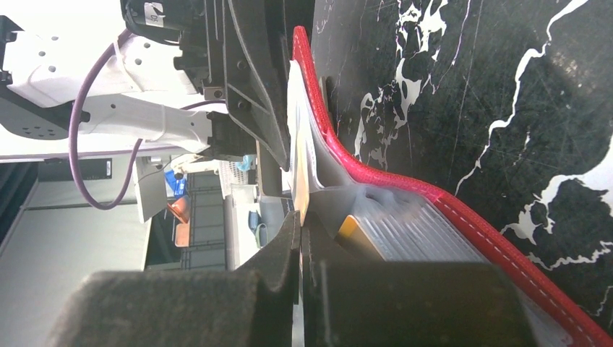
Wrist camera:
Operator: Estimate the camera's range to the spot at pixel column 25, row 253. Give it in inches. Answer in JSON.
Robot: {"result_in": 108.6}
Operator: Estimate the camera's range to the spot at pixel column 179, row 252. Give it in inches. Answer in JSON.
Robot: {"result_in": 112.4}
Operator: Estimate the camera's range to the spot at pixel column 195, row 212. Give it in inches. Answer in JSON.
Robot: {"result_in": 110.2}
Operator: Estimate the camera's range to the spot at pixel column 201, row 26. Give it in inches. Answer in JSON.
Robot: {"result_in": 10.7}
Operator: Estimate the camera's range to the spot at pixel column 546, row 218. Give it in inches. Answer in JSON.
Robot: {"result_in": 3.8}
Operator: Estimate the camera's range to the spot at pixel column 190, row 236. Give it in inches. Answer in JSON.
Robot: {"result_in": 104.9}
